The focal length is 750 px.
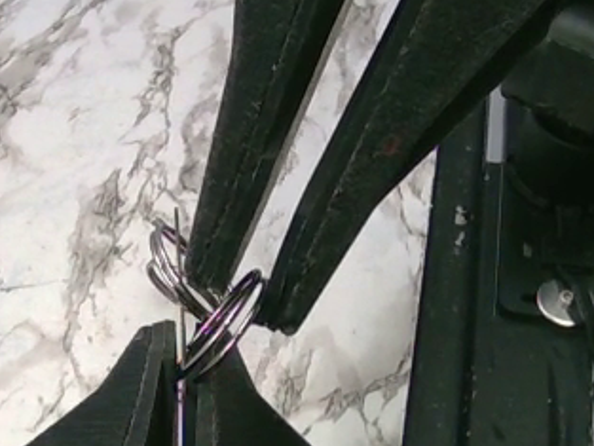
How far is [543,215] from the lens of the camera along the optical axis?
17.81 inches

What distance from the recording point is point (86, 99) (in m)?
0.540

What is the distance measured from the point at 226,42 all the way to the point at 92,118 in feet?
0.389

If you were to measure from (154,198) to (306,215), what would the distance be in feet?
1.260

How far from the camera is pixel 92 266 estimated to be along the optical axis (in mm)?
455

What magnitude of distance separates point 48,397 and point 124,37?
0.299 meters

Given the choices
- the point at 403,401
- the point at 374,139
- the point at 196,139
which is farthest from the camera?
the point at 196,139

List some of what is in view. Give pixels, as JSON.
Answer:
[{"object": "keyring", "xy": [222, 312]}]

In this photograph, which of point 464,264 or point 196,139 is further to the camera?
point 196,139

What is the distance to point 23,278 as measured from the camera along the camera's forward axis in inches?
17.81

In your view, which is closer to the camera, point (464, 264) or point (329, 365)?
point (329, 365)

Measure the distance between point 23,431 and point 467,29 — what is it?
371 mm

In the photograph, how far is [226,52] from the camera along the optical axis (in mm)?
562

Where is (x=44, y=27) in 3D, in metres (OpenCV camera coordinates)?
(-0.205, -0.158, 0.590)

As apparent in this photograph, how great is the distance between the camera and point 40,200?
488mm

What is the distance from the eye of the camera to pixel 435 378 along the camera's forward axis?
0.409 meters

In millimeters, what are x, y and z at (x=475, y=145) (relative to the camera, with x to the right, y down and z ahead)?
(116, -51, 506)

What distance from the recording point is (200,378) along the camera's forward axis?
114 mm
